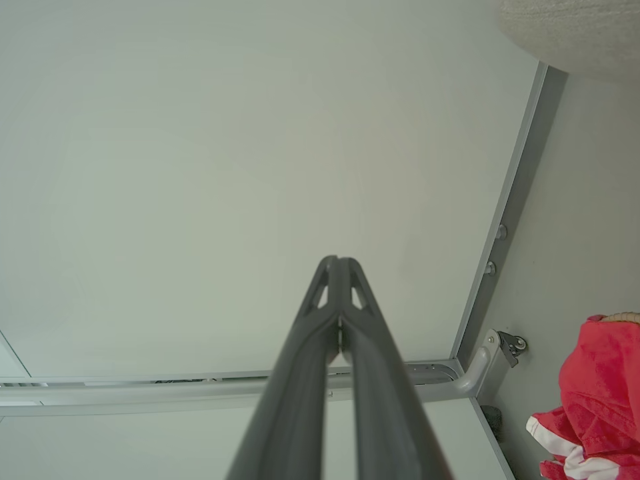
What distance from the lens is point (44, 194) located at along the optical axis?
0.593 meters

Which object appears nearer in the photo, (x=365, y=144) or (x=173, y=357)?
(x=365, y=144)

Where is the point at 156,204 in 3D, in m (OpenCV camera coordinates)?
(-0.309, -0.067, 0.623)

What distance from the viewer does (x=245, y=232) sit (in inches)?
26.45

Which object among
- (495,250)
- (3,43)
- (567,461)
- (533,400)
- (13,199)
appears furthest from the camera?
(495,250)

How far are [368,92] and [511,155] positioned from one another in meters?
0.312

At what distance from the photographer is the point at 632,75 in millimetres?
201

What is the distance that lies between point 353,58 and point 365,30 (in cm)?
4.3

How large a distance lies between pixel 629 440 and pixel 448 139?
504 millimetres

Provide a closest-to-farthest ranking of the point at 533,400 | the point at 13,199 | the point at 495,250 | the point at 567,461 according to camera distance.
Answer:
the point at 567,461
the point at 13,199
the point at 533,400
the point at 495,250

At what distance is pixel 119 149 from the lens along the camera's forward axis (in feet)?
1.865

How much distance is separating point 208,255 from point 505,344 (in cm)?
66.3

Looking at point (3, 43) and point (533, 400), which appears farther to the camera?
point (533, 400)

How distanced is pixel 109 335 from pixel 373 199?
690 mm

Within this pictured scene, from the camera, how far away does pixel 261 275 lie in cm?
72.5

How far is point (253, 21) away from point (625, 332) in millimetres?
630

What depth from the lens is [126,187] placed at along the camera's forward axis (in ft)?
1.976

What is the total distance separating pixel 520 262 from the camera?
721 mm

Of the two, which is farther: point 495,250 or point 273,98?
point 495,250

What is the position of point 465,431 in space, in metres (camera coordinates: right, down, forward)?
(0.327, 0.431, 0.719)

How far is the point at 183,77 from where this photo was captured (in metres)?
0.527

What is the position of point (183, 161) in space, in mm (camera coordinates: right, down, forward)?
(-245, -141, 592)

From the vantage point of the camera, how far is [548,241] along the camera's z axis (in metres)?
0.634
